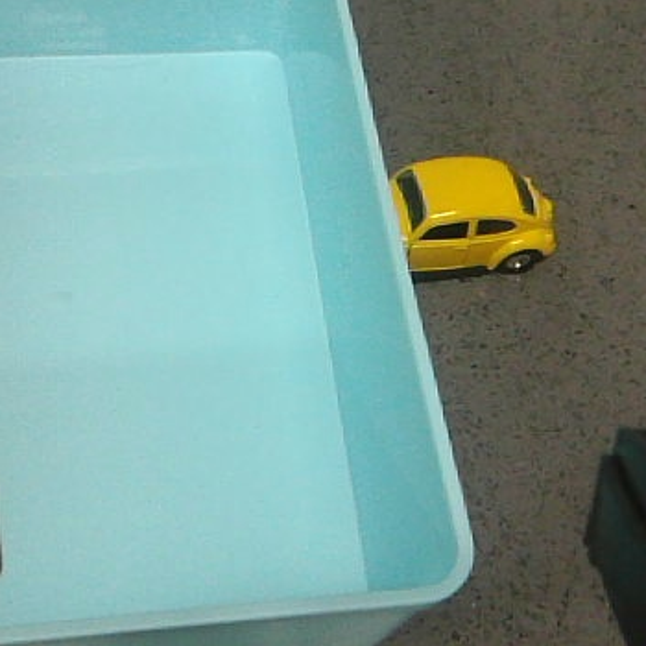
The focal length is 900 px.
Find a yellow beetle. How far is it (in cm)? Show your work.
Pixel: (471, 213)
Edge pixels: (473, 157), (473, 266)
Size in the image = 266 - 157 = 109 px
Actual size: about 4.6 cm
Depth = focal length * actual size / size in the image = 900 * 4.6 / 109 = 38.0 cm
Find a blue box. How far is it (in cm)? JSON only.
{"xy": [45, 194], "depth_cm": 40.6}
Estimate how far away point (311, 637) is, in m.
0.244
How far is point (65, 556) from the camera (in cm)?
31.7
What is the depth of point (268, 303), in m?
0.382
